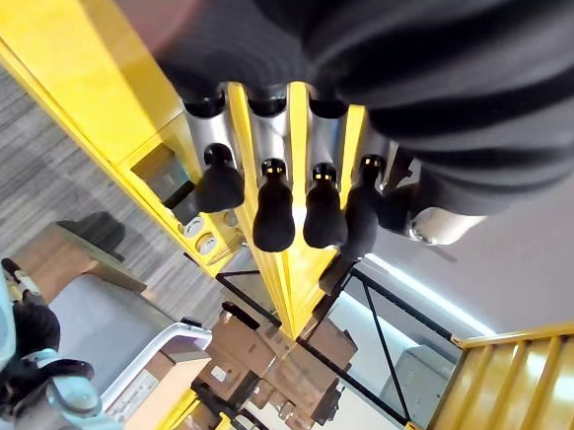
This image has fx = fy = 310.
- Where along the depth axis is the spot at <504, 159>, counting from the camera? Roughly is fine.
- Close to 6 cm.
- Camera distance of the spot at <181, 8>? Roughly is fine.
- Roughly 7 cm.
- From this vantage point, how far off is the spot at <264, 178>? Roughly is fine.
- About 13 cm from the camera.
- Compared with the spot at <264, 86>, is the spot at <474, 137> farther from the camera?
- No
